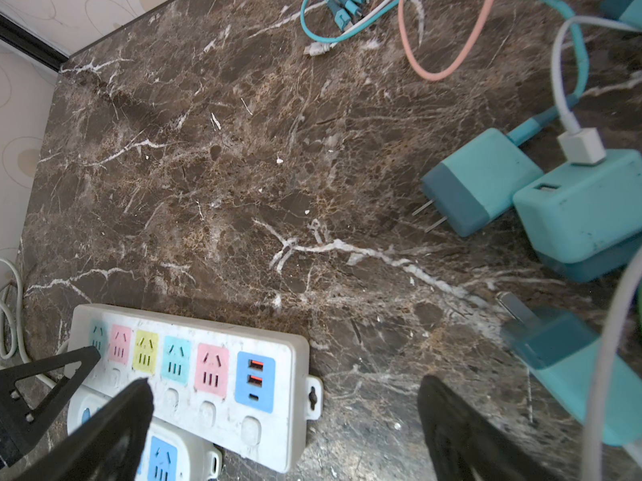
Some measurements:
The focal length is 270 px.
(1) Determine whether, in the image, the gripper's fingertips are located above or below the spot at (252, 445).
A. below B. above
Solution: B.
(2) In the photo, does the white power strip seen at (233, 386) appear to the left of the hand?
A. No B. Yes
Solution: B.
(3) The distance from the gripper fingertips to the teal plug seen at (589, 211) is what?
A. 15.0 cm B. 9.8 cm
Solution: A.
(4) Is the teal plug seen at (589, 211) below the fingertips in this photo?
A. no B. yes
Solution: A.
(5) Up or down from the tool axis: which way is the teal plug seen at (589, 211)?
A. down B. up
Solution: B.
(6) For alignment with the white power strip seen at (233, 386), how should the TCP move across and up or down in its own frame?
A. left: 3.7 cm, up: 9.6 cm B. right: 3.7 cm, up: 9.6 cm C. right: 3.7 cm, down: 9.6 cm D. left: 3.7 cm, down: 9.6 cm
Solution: D.
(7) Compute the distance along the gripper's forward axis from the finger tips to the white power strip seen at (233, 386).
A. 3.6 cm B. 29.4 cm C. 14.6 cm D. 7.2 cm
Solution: D.
